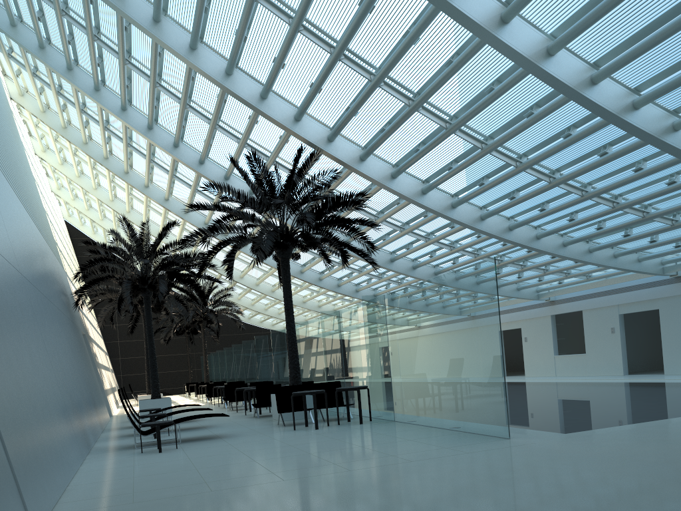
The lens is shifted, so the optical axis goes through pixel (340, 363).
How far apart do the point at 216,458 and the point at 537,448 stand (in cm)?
468

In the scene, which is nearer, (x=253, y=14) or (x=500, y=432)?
(x=500, y=432)

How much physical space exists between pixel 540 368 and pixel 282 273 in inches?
597

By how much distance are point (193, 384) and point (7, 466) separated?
3218 cm

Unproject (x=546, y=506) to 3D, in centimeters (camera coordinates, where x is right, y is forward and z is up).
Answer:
(167, 468, -116)

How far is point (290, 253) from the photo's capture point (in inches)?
587

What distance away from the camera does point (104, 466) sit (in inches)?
353

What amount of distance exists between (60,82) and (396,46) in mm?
15168

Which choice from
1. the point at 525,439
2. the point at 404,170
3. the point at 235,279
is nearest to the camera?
the point at 525,439

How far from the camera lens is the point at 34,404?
6995mm

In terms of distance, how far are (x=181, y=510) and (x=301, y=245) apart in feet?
32.9

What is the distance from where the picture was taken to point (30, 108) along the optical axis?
23.5 meters

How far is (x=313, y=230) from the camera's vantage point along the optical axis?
1428cm

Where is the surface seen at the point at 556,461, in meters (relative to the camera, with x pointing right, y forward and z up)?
(2.42, 6.48, -1.10)

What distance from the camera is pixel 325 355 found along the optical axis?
1460cm

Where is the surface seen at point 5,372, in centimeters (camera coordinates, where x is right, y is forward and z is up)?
(-347, 600, -9)

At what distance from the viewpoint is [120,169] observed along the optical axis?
24569 millimetres

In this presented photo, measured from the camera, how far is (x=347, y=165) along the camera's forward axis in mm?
15007

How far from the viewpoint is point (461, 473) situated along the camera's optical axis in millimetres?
6261

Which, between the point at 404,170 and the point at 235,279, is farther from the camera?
the point at 235,279

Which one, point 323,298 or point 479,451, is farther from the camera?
point 323,298

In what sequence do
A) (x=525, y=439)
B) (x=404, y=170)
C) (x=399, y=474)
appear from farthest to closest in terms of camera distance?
(x=404, y=170) → (x=525, y=439) → (x=399, y=474)

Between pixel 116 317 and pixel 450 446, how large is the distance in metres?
38.4
